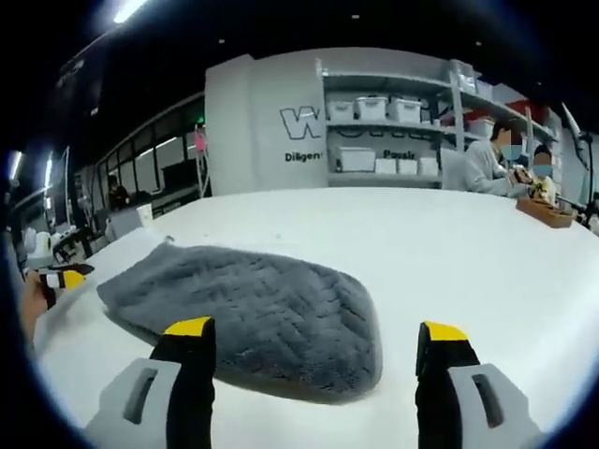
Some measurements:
**Question:** Give me the depth of the spot at pixel (272, 111).
**Answer:** The spot at pixel (272, 111) is at a depth of 2.25 metres.

**Question:** Give me the depth of the spot at pixel (326, 88).
**Answer:** The spot at pixel (326, 88) is at a depth of 1.92 metres.

**Question:** Give me the depth of the spot at pixel (331, 114).
**Answer:** The spot at pixel (331, 114) is at a depth of 1.83 metres.

**Question:** Give me the depth of the spot at pixel (336, 188).
**Answer:** The spot at pixel (336, 188) is at a depth of 0.91 metres.

**Question:** Give me the depth of the spot at pixel (269, 210).
**Answer:** The spot at pixel (269, 210) is at a depth of 0.64 metres.

**Question:** Give me the depth of the spot at pixel (472, 215).
**Answer:** The spot at pixel (472, 215) is at a depth of 0.46 metres.

**Question:** Q: distance between the spot at pixel (472, 215) and the spot at pixel (331, 114)?
**Answer:** The straight-line distance between the spot at pixel (472, 215) and the spot at pixel (331, 114) is 1.84 metres.

**Question:** Any idea how far the spot at pixel (272, 111) is from the spot at pixel (326, 88)?
**Answer:** Measured in 3D, the distance from the spot at pixel (272, 111) to the spot at pixel (326, 88) is 0.78 metres.

